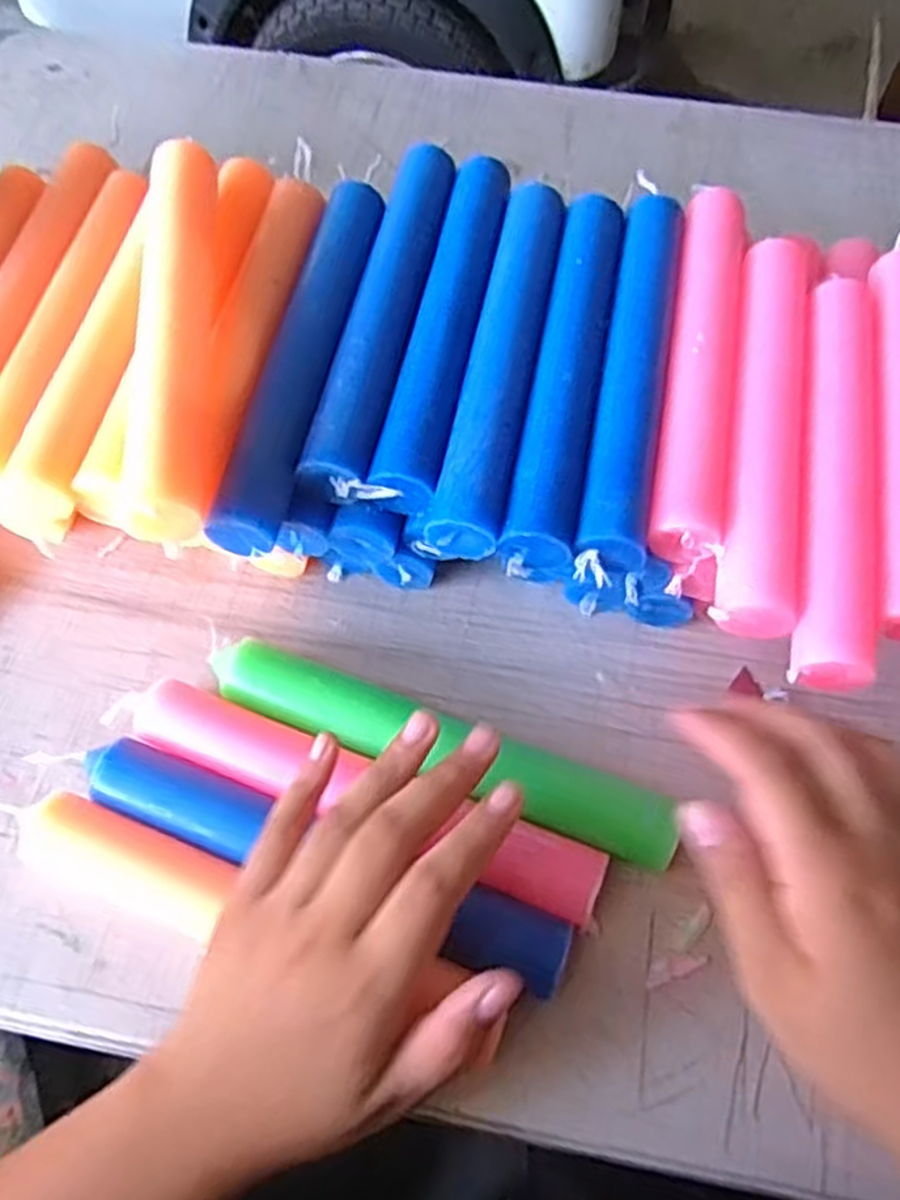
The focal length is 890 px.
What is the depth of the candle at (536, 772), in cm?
36.8
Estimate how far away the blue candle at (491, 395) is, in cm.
39.2
